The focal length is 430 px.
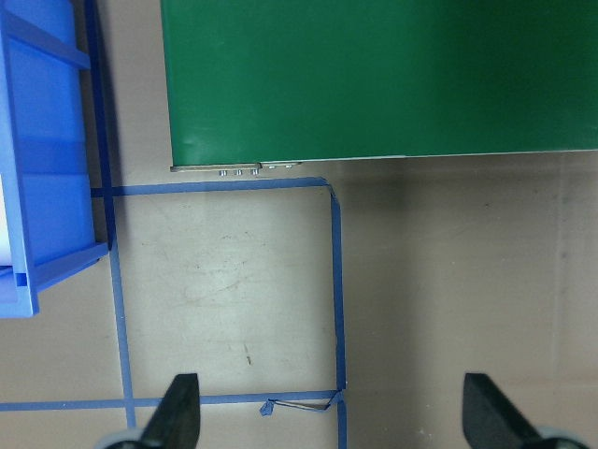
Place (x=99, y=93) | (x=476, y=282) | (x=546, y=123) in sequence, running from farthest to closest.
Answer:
(x=476, y=282), (x=99, y=93), (x=546, y=123)

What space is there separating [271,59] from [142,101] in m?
0.16

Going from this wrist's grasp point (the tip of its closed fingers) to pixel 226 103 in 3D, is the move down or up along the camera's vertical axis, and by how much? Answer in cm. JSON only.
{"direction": "up", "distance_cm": 16.4}

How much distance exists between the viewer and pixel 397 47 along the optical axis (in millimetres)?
372

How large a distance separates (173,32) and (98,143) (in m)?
0.15

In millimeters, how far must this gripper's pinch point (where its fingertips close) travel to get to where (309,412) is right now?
365

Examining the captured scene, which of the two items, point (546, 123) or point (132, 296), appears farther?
point (132, 296)

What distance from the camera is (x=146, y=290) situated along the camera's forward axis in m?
0.47

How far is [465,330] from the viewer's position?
0.48m

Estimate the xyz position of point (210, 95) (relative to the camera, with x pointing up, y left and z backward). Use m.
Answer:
(0.113, 0.079, -0.376)

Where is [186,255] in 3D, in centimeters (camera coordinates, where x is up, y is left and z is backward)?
(-3.2, 12.4, -46.7)

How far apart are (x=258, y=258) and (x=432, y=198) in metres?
0.20

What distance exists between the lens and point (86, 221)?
1.452 feet

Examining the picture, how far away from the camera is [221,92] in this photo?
1.231ft

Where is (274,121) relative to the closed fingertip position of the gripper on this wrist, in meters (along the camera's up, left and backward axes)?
(0.149, 0.036, -0.219)

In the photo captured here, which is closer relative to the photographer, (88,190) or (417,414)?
(88,190)

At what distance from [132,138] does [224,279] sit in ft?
0.58

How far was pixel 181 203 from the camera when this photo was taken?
1.506ft

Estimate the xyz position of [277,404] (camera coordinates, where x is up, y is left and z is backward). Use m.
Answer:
(-0.201, 0.027, -0.490)

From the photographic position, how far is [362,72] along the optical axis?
0.37 m

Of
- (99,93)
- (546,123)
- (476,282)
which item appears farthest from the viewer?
(476,282)

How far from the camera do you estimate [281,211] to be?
461mm

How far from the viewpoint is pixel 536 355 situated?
1.587 ft

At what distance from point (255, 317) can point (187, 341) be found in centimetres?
8.1

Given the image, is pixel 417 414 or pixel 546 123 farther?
pixel 417 414

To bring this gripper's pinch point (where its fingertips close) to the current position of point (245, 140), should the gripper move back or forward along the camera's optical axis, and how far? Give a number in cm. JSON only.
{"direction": "forward", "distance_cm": 22.0}

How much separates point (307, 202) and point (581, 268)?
1.007 feet
